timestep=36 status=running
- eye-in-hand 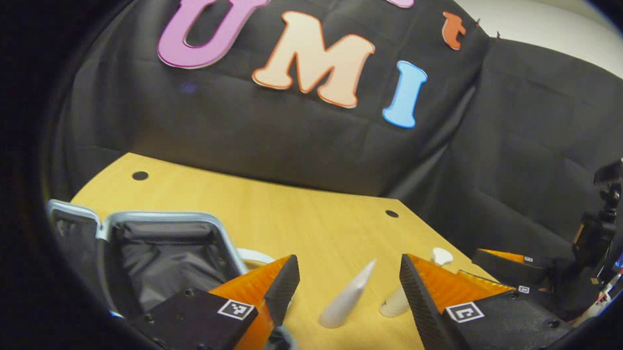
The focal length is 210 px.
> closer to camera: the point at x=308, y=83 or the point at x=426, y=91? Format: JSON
{"value": "point at x=308, y=83"}
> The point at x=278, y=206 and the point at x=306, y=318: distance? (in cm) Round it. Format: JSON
{"value_cm": 35}
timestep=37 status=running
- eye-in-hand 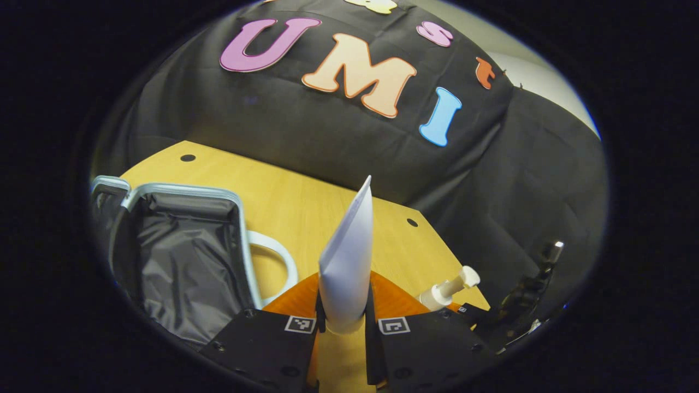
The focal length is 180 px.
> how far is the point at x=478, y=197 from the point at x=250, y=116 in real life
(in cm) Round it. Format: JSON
{"value_cm": 96}
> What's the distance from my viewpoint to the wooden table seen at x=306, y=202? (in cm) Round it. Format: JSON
{"value_cm": 45}
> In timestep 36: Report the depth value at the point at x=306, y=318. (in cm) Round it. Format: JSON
{"value_cm": 24}
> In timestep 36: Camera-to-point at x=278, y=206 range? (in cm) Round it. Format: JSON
{"value_cm": 55}
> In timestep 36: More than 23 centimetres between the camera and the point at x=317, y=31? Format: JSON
{"value": true}
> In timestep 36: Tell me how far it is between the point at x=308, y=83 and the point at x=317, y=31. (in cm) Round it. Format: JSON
{"value_cm": 18}
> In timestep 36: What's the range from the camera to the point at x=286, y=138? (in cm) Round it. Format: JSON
{"value_cm": 61}
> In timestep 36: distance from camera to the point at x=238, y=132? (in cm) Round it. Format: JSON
{"value_cm": 57}
